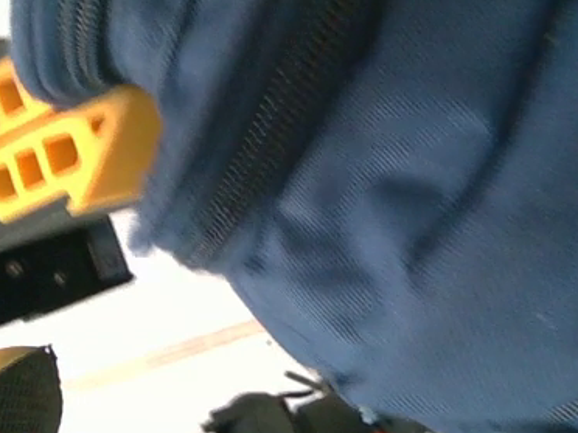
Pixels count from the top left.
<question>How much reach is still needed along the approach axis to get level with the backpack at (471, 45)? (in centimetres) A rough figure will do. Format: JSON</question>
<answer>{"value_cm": 3}</answer>
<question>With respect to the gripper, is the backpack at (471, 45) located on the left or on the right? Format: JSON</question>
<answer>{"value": "right"}</answer>
